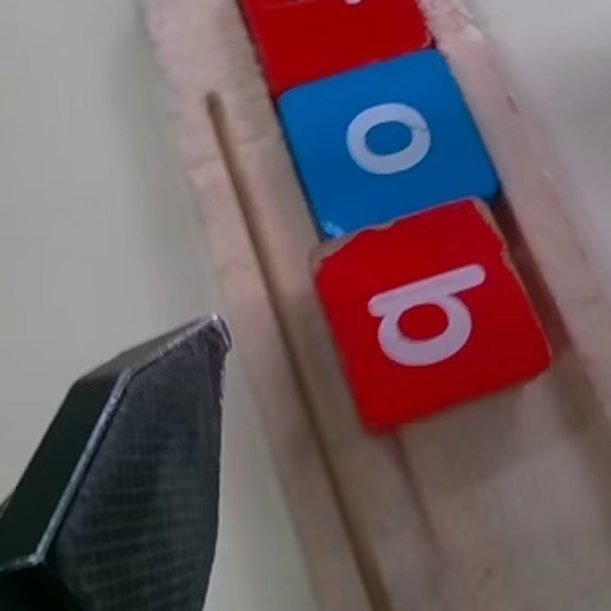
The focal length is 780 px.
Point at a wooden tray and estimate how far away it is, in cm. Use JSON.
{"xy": [534, 517], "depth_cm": 11.5}
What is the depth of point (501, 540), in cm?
11.3
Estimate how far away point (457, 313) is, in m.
0.119
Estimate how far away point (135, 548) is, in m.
0.072
